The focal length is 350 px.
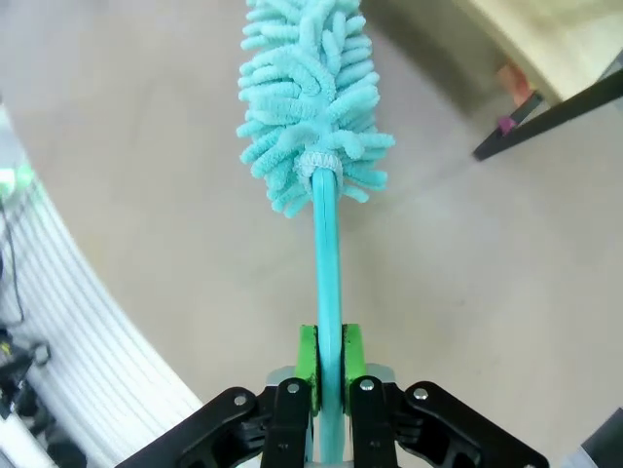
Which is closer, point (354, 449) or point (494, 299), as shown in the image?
point (354, 449)

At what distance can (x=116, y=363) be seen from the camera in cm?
52.7

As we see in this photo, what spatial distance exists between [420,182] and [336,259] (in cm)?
20.8

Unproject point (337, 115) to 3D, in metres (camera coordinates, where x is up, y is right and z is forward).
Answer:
(0.051, 0.011, 0.136)

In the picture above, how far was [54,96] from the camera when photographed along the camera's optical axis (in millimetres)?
350

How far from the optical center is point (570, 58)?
0.138 metres

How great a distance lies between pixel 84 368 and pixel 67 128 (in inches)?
17.43

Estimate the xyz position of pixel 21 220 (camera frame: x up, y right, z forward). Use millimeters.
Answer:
(43, -571, 529)

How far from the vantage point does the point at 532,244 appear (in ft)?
0.987

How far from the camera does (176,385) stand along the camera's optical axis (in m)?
0.515

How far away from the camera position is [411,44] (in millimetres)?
299

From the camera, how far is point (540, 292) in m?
0.304

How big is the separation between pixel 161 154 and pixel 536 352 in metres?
0.452

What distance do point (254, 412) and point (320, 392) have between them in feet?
0.118

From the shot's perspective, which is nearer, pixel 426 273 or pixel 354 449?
pixel 354 449

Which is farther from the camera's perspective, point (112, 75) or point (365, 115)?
point (112, 75)

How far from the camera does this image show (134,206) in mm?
347
